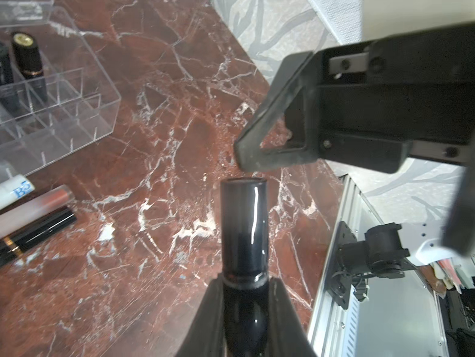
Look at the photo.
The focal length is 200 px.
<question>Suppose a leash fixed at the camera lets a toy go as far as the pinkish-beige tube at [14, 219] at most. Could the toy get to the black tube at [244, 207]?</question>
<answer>Yes</answer>
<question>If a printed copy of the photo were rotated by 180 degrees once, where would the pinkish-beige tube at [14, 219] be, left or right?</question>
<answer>Right</answer>
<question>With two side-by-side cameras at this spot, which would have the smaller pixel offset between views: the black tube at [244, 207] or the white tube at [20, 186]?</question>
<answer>The white tube</answer>
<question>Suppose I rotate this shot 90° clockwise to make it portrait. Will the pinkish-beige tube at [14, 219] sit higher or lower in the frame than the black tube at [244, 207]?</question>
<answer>Higher</answer>
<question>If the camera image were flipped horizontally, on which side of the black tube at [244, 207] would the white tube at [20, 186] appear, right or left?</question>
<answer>Right</answer>
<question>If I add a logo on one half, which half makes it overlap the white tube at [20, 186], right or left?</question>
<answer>Left</answer>
